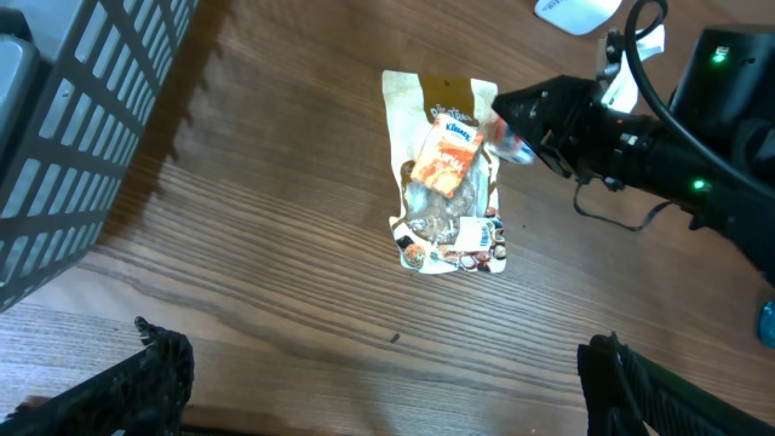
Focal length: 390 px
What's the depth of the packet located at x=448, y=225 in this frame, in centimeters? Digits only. 43.4
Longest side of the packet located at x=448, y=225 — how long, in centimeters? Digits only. 22.2
